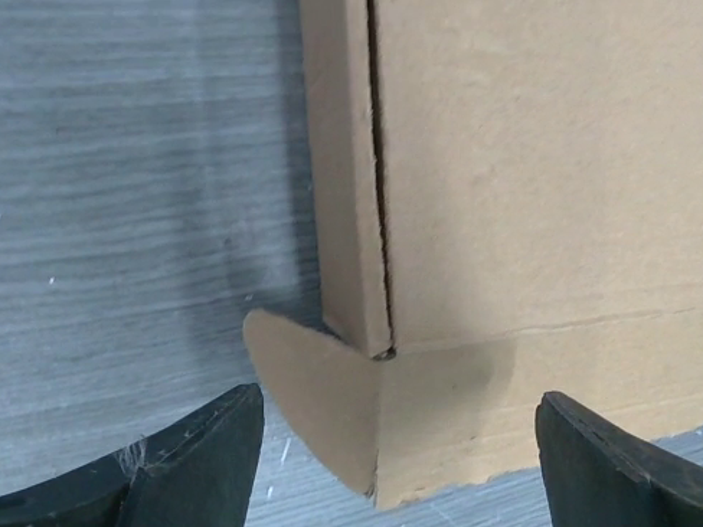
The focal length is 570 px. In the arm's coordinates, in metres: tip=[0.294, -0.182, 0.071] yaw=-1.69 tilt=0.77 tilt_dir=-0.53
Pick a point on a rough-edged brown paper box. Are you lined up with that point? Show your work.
Rough-edged brown paper box: at (589, 190)
Going straight down, the gripper lands at: (394, 394)
Error right in the image ≈ 0.057 m
Error up in the image ≈ 0.054 m
Image right, in the arm's axes = (cos(yaw), sin(yaw)) = (cos(-1.69), sin(-1.69)) = (-0.119, -0.993)
Image up, in the arm's axes = (-sin(yaw), cos(yaw)) = (0.993, -0.119)
Move = error right × image right + error up × image up = 0.057 × (-0.119, -0.993) + 0.054 × (0.993, -0.119) = (0.047, -0.063) m
Target = tip + move = (0.294, -0.182) + (0.047, -0.063) = (0.341, -0.245) m
Length of the move = √(0.047² + (-0.063)²) = 0.079 m
Lined up (within 0.02 m)? 0.079 ≥ 0.02, so no
